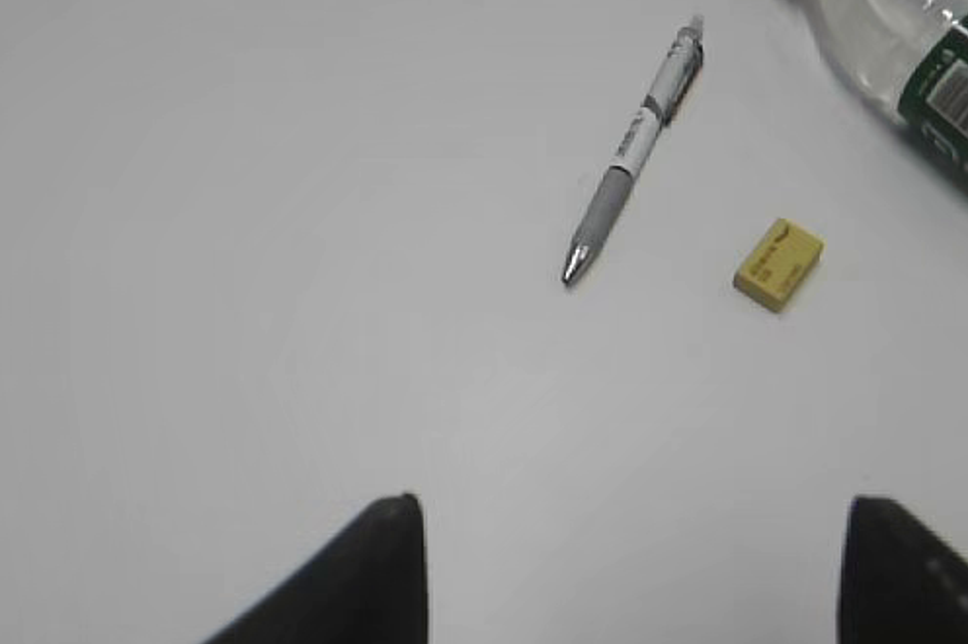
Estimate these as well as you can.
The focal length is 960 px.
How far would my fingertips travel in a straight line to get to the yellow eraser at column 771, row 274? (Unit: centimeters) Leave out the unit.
25.8
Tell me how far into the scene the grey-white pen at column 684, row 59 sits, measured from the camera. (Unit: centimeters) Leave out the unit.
41.6
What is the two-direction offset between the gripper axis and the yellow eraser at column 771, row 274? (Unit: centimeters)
right: 5.8; down: 4.8
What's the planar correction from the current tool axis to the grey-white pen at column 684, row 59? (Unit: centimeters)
right: 2.8; up: 2.3
